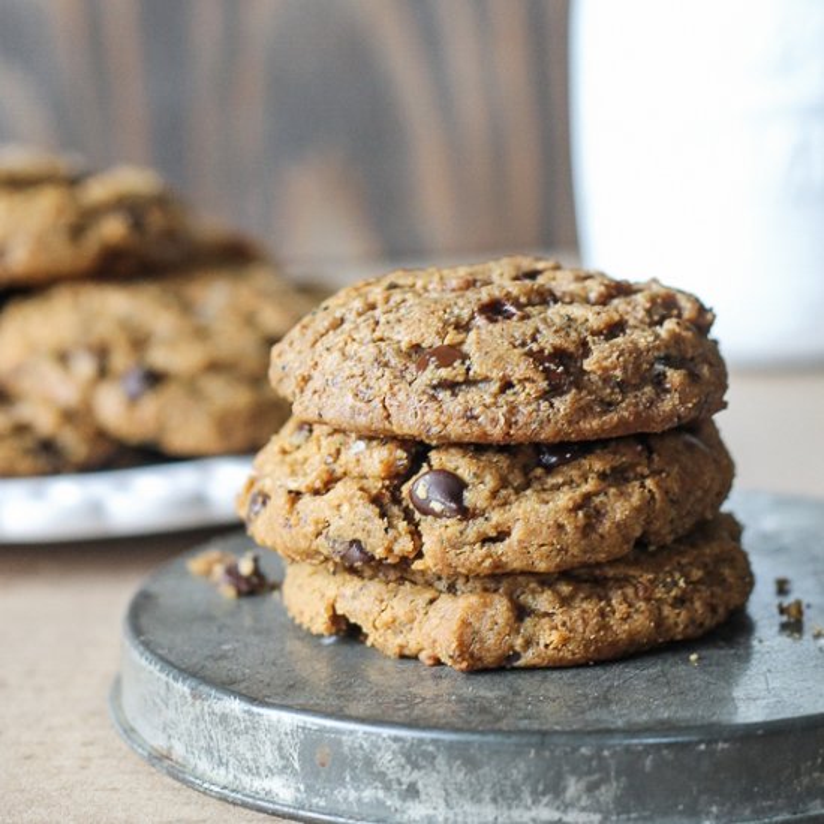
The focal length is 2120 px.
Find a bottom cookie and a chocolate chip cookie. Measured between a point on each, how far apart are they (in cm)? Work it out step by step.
Bottom cookie: at (535, 606), depth: about 33.1 cm
Chocolate chip cookie: at (481, 496), depth: about 32.7 cm
Gap in the image plane: about 1.9 cm
Depth gap = 33.1 - 32.7 = 0.4 cm
Distance = sqrt(gap in the image plane^2 + depth gap^2) = sqrt(1.9^2 + 0.4^2) = 1.9 cm
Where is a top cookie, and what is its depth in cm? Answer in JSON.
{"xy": [504, 355], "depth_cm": 32.5}
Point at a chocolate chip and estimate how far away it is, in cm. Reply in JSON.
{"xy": [439, 495], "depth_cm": 32.7}
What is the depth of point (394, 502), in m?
0.33
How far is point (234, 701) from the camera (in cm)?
31.7
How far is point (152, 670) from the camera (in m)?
0.34
